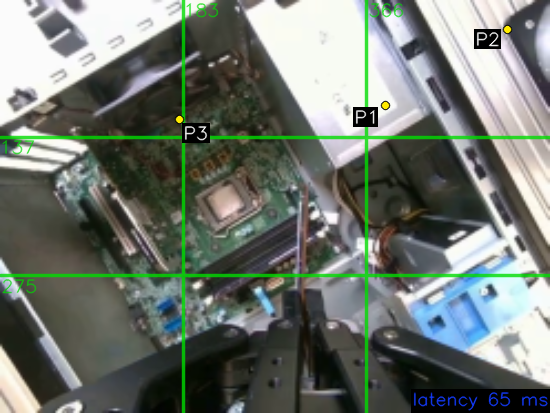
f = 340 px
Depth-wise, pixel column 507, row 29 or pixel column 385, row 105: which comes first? pixel column 385, row 105
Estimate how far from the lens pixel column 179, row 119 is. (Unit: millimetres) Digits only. 381
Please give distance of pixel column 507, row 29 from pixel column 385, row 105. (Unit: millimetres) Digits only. 277
